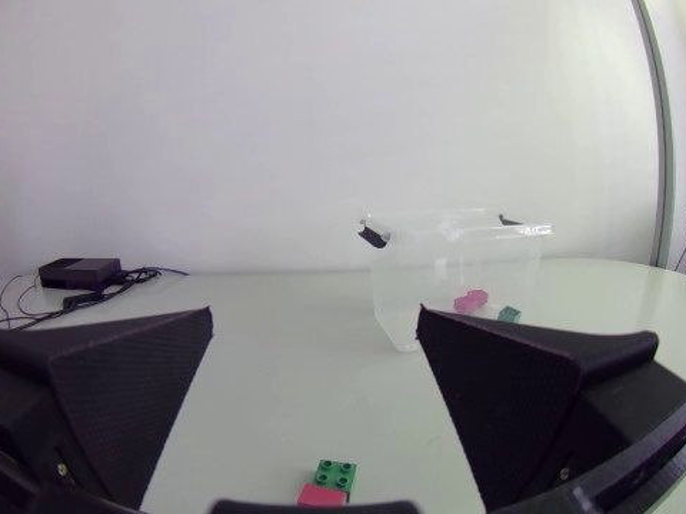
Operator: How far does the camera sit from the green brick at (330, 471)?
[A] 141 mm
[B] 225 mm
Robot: [B]
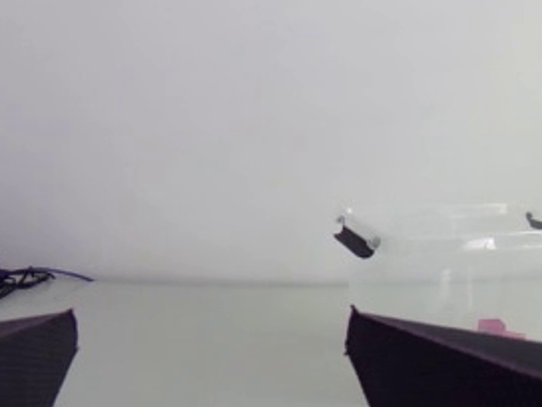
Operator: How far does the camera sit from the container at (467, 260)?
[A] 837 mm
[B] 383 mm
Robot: [B]
